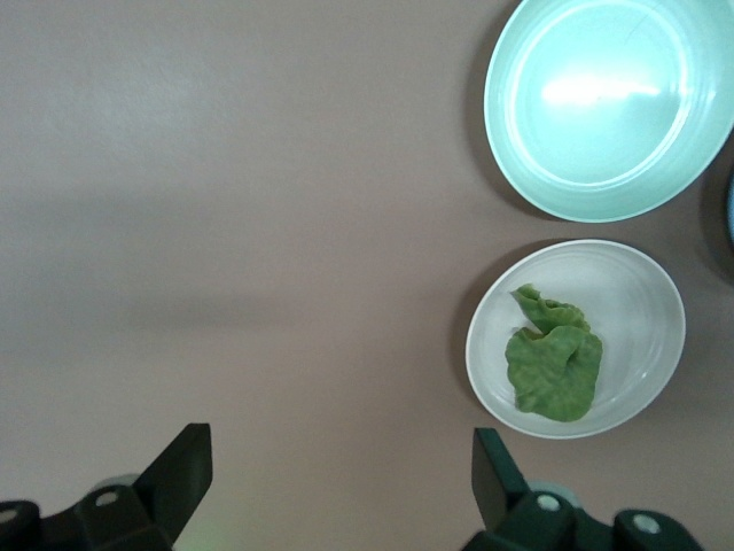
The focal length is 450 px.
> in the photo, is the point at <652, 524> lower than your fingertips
yes
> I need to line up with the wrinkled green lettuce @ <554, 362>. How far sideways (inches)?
right by 6.9 in
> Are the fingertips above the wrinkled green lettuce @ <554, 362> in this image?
no
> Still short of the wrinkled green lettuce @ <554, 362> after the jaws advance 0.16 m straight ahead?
yes
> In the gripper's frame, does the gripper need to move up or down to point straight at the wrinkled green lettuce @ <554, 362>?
down
